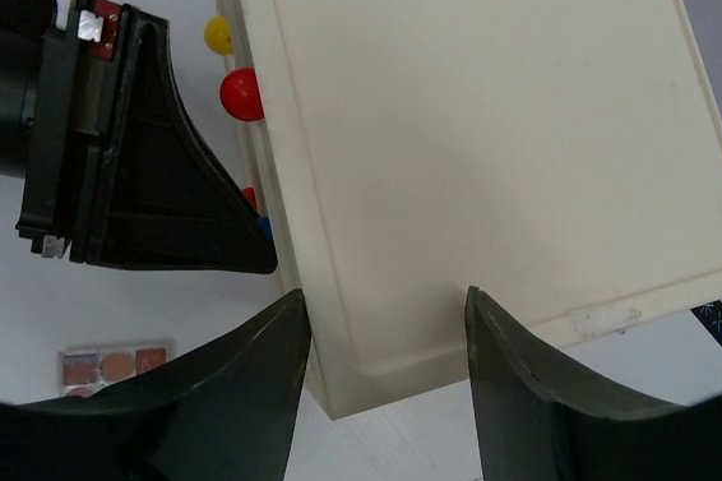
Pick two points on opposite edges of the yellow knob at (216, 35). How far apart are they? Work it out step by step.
Physical size ≈ 1.9 cm
Edges: (212, 18), (221, 55)
Size in pixels = √((221 − 212)² + (55 − 18)²) = 38 px
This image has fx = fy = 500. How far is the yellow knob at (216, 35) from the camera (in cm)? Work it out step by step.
Depth = focal length × physical size ÷ size in pixels = 500 × 1.9 ÷ 38 = 25.0 cm
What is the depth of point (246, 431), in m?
0.09
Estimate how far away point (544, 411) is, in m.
0.07
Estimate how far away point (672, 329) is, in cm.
46.2
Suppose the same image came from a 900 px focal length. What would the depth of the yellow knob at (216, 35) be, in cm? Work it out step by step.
Depth = focal length × physical size ÷ size in pixels = 900 × 1.9 ÷ 38 = 45.0 cm
